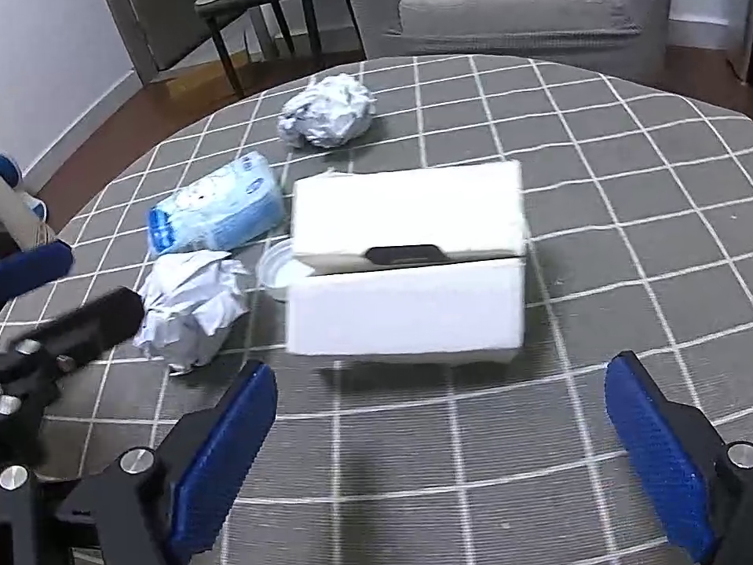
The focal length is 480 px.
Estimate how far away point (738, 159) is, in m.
0.219
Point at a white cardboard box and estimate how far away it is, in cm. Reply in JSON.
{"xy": [455, 313], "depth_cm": 14.4}
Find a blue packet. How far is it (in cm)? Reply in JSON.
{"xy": [228, 206], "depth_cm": 22.5}
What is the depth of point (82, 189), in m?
1.415
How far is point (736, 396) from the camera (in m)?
0.135
